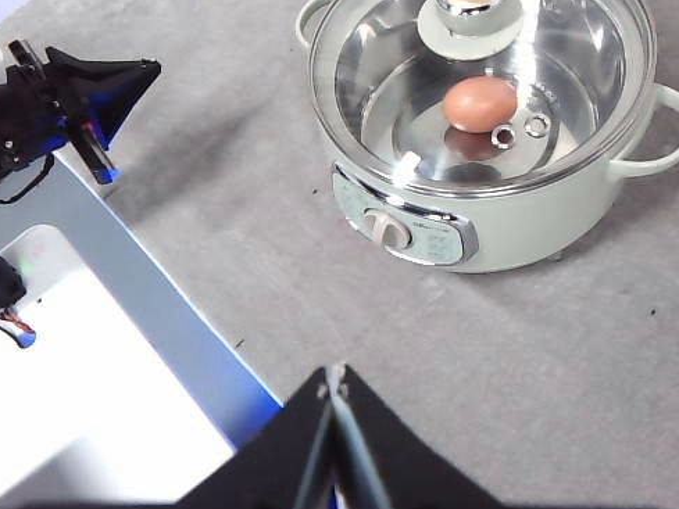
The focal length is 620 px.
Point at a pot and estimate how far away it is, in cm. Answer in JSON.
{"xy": [532, 230], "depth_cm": 43.6}
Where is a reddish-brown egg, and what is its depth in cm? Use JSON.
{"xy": [479, 103], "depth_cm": 47.9}
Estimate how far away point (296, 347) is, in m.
0.52
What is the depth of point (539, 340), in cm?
48.4
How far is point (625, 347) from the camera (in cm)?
46.9
